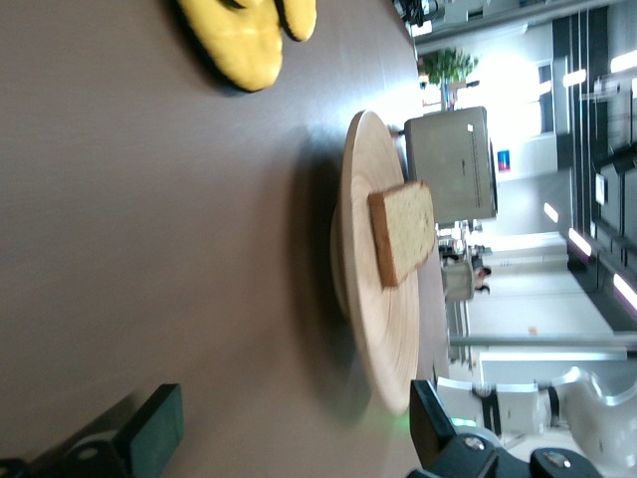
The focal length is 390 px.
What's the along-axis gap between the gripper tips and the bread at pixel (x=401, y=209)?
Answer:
about 22.3cm
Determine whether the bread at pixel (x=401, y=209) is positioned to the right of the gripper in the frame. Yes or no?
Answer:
yes
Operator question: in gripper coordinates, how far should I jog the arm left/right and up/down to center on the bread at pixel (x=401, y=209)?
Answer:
right 8.9cm and up 7.6cm
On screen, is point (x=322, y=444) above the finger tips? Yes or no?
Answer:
no
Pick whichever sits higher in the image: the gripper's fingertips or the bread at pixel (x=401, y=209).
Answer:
the bread at pixel (x=401, y=209)
